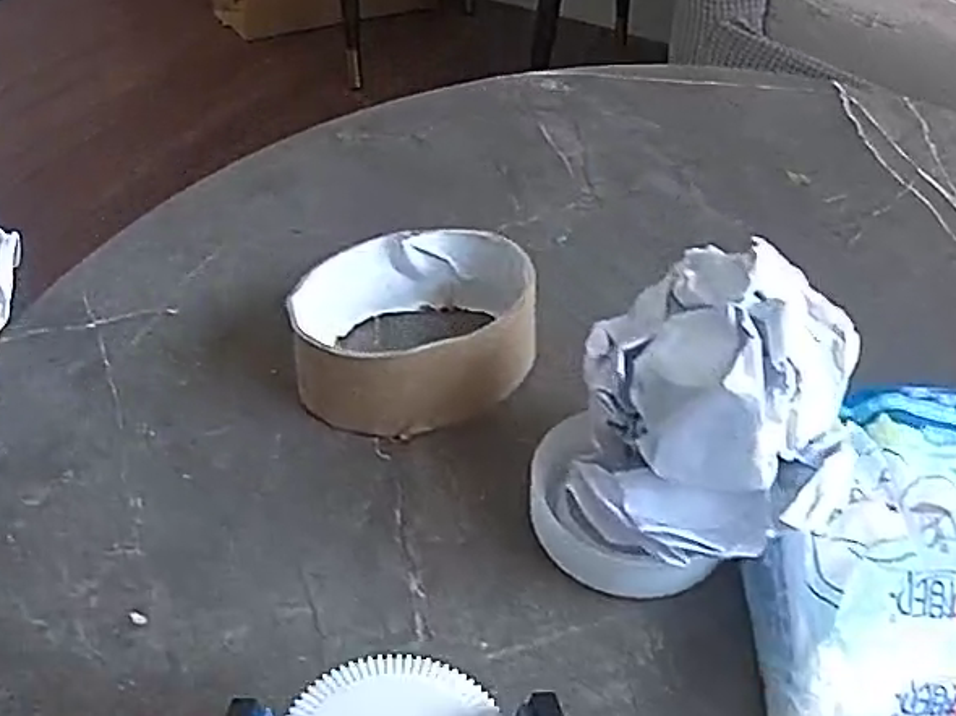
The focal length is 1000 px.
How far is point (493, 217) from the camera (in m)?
0.26
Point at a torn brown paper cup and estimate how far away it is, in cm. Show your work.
Pixel: (435, 384)
Edges: (295, 349), (533, 317)
Span in the image = sqrt((533 - 295)^2 + (349 - 317)^2) = 240 px
Actual span ≈ 4.8 cm
Depth = focal length * actual span / span in the image = 1000 * 4.8 / 240 = 20.0 cm
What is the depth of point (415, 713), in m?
0.12
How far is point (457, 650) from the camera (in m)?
0.17
